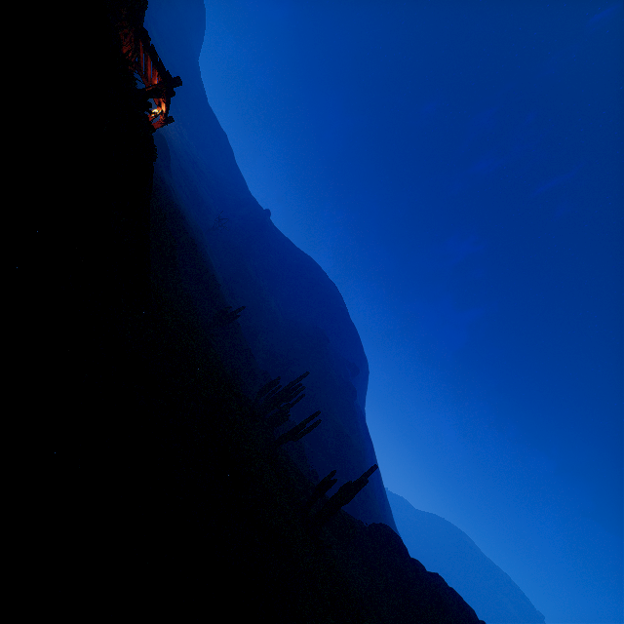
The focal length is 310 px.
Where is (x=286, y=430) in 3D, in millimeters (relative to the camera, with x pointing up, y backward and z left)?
(-14571, -38375, 3178)

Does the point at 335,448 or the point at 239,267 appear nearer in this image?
the point at 335,448

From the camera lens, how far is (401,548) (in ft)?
76.9

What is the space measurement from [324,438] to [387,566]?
33.7 m

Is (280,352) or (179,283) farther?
(280,352)

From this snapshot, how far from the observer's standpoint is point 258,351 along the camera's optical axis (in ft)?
184

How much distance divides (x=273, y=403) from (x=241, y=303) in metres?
37.7

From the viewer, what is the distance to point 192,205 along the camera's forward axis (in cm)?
7162

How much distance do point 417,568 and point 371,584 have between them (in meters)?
5.41

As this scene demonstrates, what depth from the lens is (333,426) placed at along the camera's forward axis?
57.1m

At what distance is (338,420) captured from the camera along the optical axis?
62.0 meters

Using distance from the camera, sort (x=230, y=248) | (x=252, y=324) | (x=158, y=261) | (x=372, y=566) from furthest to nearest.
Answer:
(x=230, y=248), (x=252, y=324), (x=372, y=566), (x=158, y=261)

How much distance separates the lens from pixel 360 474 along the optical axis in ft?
186

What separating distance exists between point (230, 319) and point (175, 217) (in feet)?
42.3

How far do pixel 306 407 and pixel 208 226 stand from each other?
45970mm

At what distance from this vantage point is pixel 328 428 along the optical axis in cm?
5606

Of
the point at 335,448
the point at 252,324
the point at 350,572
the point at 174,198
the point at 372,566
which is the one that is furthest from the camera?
the point at 252,324

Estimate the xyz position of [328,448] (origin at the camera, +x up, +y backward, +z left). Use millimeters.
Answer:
(-23270, -53000, -2733)

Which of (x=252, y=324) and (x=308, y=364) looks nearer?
(x=252, y=324)

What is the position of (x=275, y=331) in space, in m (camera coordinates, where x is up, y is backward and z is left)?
(-4.30, -67.06, 7.86)

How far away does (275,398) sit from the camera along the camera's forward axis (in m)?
27.3

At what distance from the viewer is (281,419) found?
77.8ft

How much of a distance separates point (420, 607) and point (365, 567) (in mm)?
3601
